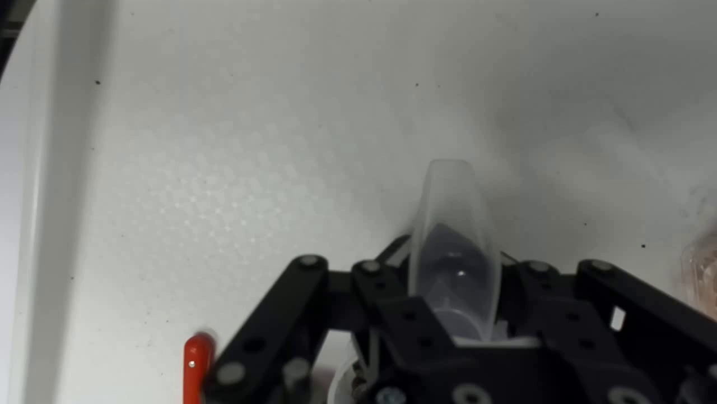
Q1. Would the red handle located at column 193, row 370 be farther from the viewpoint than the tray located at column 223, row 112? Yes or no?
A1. Yes.

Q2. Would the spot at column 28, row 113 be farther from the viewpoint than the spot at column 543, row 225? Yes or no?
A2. Yes.

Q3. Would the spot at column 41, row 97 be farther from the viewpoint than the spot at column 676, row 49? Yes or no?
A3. Yes.

